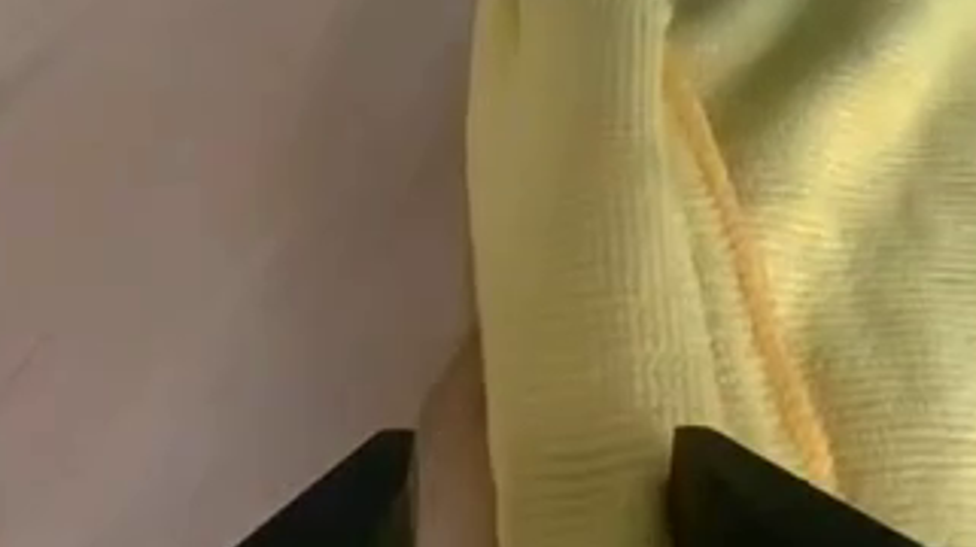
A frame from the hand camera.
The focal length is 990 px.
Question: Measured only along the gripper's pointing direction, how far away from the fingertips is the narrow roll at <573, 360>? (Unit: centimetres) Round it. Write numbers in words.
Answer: Two centimetres.

